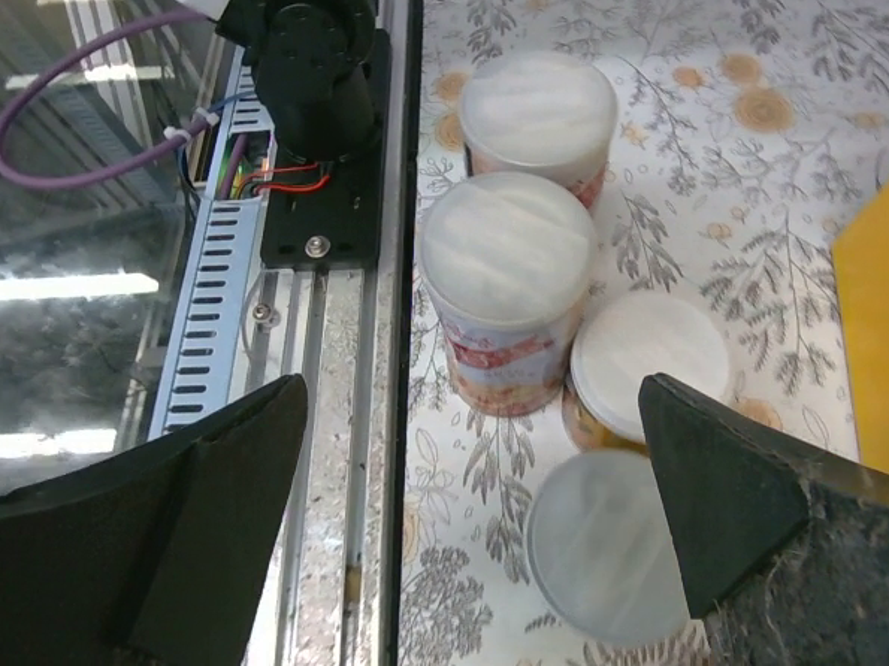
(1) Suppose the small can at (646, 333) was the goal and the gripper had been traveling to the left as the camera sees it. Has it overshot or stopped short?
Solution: overshot
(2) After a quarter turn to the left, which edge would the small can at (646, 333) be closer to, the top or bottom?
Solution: top
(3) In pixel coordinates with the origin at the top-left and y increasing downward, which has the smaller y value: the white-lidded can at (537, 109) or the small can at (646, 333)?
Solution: the white-lidded can
